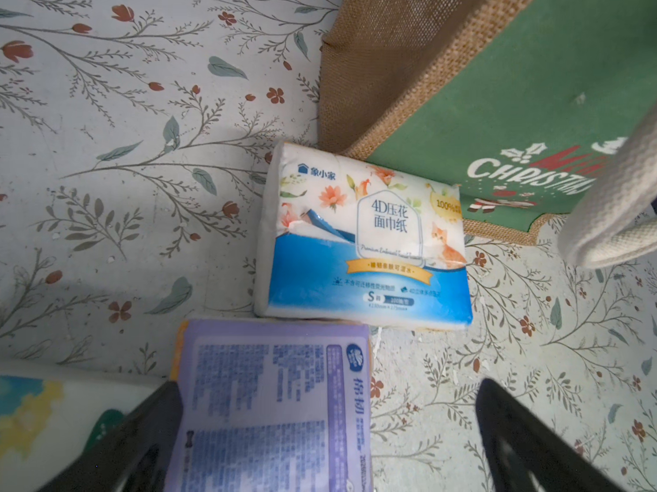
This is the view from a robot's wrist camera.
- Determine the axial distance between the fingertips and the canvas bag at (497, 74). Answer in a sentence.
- The forward distance from the fingertips along the tool axis to the canvas bag at (497, 74) is 2.9 inches.
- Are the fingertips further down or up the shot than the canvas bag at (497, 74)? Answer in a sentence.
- In the shot, the fingertips appear further down.
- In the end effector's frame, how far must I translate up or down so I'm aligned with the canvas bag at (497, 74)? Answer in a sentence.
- In the gripper's frame, the vertical correction needed to align with the canvas bag at (497, 74) is 3.4 inches up.
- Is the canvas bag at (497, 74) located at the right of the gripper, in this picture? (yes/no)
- yes
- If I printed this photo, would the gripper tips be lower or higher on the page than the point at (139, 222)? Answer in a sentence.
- In the photo, the gripper tips appear lower than the point at (139, 222).
